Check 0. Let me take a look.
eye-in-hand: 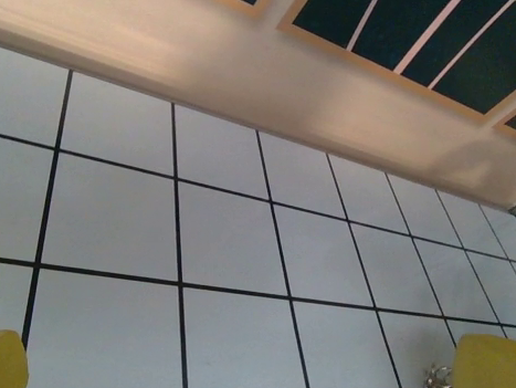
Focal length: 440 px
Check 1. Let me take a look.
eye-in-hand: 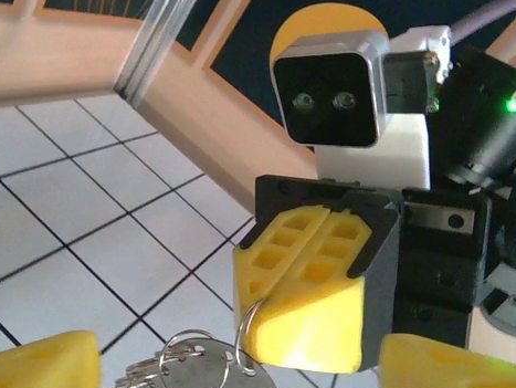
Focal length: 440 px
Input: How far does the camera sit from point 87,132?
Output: 56.8 centimetres.
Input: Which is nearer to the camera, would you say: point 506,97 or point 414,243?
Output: Point 414,243.
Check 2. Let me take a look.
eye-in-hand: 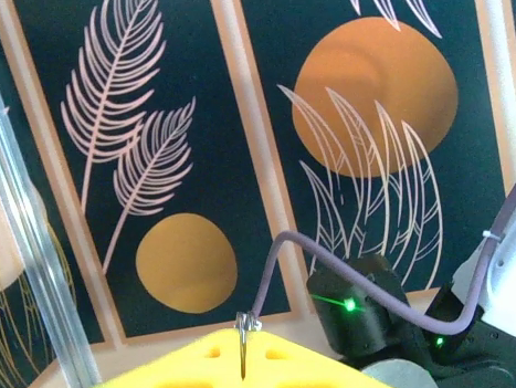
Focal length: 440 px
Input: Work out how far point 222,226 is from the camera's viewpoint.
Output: 71.8 centimetres.
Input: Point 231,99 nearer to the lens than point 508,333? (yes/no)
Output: No.
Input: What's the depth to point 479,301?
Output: 33.5 centimetres.
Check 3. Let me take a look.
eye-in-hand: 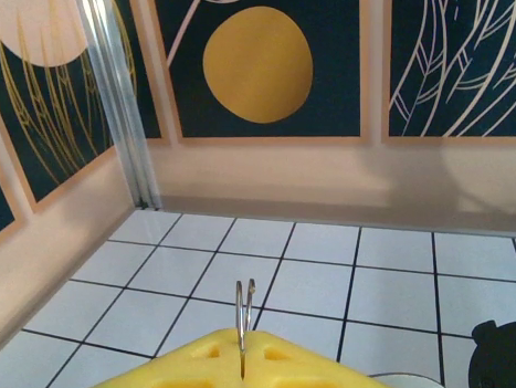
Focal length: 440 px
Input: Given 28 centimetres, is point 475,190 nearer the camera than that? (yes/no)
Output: No.
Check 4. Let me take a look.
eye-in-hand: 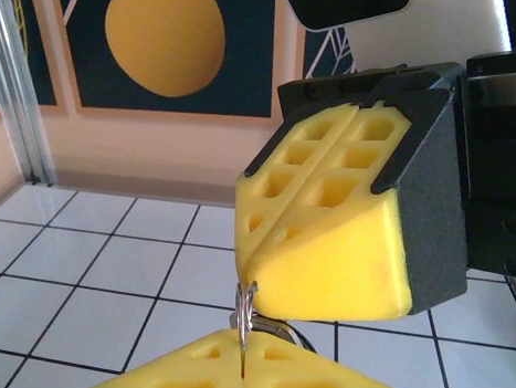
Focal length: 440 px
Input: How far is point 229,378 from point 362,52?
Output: 12.5 centimetres.
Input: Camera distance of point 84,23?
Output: 62.0 centimetres.
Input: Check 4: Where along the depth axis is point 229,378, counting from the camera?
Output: 7.1 centimetres.
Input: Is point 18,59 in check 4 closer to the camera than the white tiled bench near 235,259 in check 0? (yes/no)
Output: No.
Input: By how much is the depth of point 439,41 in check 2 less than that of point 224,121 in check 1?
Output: 11.0 centimetres.
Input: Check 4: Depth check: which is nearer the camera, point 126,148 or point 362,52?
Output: Point 362,52.
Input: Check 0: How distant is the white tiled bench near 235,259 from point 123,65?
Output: 22.3 centimetres.
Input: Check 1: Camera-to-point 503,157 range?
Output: 23.2 centimetres.
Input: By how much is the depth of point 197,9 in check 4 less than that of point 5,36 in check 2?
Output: 9.1 centimetres.
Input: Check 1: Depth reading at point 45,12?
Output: 50.4 centimetres.
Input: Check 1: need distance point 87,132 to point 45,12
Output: 15.1 centimetres.
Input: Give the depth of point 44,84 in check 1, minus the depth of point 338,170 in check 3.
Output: -14.3 centimetres.
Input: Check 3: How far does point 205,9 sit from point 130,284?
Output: 42.2 centimetres.
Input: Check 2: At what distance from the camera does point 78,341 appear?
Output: 78.3 centimetres.
